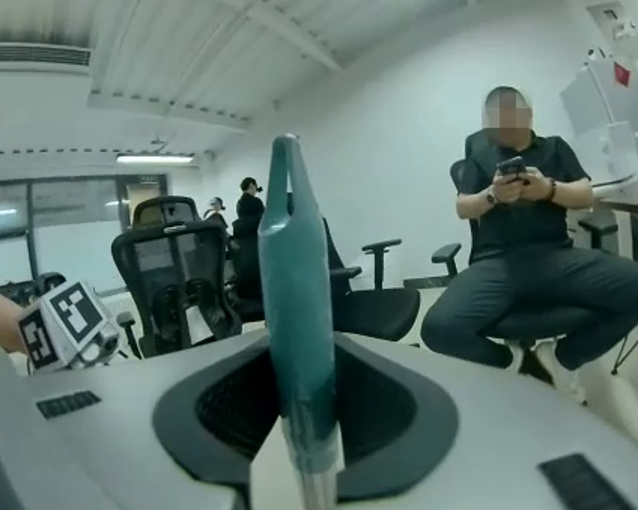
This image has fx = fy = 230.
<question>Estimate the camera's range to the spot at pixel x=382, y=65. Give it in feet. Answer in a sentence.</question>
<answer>The estimated depth of the spot at pixel x=382, y=65 from the camera is 6.3 feet.</answer>
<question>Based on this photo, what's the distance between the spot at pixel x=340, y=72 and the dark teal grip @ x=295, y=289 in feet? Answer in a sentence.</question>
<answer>From the spot at pixel x=340, y=72 to the dark teal grip @ x=295, y=289 it is 10.1 feet.</answer>
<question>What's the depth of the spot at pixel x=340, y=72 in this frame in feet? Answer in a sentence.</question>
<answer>The spot at pixel x=340, y=72 lies at roughly 7.2 feet from the camera.</answer>
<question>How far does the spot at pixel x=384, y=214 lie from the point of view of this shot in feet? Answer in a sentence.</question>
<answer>The estimated depth of the spot at pixel x=384, y=214 from the camera is 7.8 feet.</answer>
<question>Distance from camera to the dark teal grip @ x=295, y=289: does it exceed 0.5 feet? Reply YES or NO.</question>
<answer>NO.</answer>
